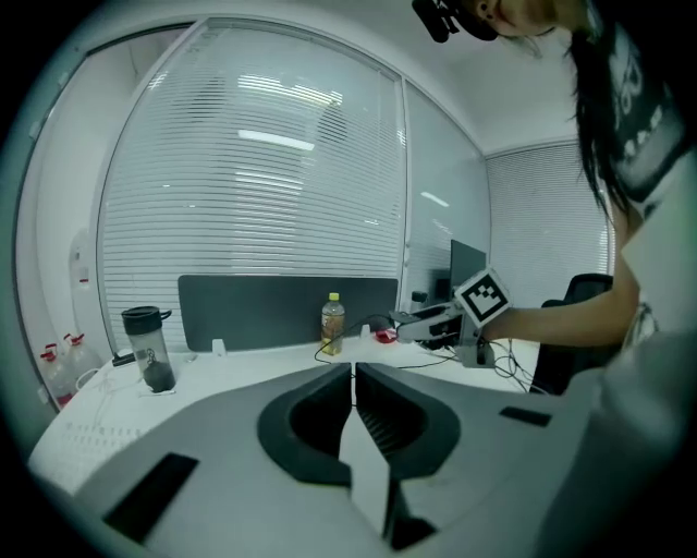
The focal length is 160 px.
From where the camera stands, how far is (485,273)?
0.196 meters

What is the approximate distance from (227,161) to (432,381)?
2.303ft

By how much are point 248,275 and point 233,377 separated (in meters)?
0.291

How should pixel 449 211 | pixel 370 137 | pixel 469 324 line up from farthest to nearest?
pixel 449 211
pixel 370 137
pixel 469 324

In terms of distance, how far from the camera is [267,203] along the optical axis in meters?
0.479

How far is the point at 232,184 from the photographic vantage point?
0.414m

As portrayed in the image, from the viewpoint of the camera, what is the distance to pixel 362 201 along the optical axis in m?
0.648

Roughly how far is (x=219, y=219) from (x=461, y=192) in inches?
58.34

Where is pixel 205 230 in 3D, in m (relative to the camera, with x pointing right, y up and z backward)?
(-0.449, 0.153, -0.395)

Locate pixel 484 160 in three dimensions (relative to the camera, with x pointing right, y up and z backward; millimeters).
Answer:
(1511, 1361, -1309)

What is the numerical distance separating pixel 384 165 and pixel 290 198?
0.491 metres

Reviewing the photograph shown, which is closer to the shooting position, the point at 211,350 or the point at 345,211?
the point at 211,350

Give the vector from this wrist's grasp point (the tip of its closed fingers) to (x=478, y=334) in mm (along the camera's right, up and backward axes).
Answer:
(204, -36, -115)

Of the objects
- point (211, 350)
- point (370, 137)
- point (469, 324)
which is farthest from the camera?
point (370, 137)

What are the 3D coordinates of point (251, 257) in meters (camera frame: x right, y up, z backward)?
(-0.322, 0.072, -0.477)

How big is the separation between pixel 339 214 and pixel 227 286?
0.461 metres

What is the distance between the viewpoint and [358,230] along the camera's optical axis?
657 millimetres

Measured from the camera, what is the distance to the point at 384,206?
2.322 ft

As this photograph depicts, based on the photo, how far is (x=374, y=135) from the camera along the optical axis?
0.636 meters

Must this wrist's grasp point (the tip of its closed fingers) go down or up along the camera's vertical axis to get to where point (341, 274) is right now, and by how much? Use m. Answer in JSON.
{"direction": "up", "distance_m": 0.077}

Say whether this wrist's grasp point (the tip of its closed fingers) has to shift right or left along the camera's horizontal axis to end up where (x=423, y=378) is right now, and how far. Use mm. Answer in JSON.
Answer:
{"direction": "right", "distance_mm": 31}

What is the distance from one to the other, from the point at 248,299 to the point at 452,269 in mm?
885

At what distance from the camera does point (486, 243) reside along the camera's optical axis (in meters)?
1.355

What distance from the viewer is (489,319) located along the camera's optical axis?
0.632 feet

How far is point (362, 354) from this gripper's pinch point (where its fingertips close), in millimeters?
479

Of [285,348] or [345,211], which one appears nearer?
[285,348]

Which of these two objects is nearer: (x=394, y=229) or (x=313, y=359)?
(x=313, y=359)
